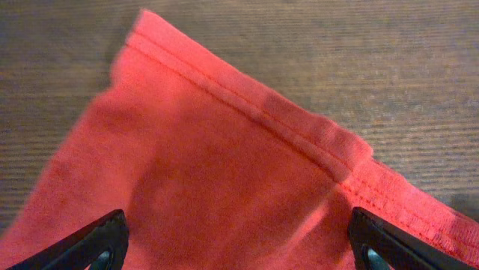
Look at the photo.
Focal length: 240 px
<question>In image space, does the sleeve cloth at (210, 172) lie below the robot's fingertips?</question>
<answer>no</answer>
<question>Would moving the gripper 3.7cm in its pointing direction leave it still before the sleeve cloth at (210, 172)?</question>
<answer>no</answer>
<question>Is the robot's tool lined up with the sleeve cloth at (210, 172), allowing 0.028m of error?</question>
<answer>yes</answer>
